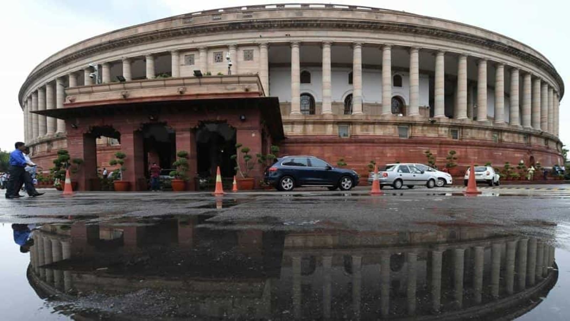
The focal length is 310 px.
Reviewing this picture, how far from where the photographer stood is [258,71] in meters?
37.3

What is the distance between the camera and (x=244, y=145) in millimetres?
17766

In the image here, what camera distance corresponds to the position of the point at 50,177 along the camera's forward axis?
31.2 meters

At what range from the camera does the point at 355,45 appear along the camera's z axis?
37281mm

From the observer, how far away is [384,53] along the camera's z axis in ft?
124

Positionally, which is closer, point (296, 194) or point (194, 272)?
point (194, 272)

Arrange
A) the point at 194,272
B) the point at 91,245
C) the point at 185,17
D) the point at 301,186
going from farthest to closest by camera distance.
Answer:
the point at 185,17, the point at 301,186, the point at 91,245, the point at 194,272

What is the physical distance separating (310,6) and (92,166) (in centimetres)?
3264

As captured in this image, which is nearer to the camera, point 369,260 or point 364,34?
point 369,260

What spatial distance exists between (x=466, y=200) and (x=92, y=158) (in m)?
20.7

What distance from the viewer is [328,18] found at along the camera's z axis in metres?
36.2

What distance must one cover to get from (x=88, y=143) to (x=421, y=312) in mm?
22206

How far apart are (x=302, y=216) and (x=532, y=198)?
28.7 feet

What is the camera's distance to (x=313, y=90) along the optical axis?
42719mm

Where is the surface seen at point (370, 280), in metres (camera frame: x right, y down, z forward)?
(0.64, 0.90, 2.34)

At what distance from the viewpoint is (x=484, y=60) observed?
41.2 m

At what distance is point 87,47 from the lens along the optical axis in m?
43.0

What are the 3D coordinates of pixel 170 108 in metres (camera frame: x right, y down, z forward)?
(-6.66, -2.99, 18.08)

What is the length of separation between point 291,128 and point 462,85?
2361 cm

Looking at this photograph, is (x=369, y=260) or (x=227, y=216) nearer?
(x=369, y=260)

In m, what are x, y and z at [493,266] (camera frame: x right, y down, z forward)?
(1.83, 0.93, 2.73)

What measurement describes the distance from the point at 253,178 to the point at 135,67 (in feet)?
121

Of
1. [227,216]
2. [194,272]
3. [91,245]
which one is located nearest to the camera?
[194,272]
